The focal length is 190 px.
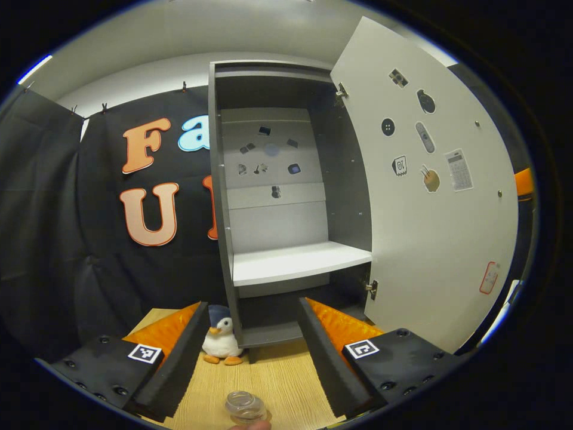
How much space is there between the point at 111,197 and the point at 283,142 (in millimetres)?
862

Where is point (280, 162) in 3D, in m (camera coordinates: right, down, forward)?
(-0.017, -0.216, 0.666)

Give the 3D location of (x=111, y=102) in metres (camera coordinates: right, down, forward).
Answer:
(-1.040, -0.851, 0.601)

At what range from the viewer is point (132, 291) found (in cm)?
66.2

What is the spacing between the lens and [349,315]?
447 mm

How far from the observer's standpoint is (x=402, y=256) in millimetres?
335

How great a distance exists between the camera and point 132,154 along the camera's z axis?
0.665m

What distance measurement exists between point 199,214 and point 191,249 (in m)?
0.175

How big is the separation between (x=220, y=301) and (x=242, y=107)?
94.1cm

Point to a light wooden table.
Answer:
(279,382)

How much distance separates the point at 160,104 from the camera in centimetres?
71.5

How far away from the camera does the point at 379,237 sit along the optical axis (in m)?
0.412

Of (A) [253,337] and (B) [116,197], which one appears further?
(B) [116,197]

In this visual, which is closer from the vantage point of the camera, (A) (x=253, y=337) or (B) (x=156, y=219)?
(A) (x=253, y=337)

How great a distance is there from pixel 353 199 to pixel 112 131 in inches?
48.13

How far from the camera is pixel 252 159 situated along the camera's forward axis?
642 millimetres

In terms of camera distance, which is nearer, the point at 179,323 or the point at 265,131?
the point at 179,323

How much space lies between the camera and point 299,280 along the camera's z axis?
0.654m
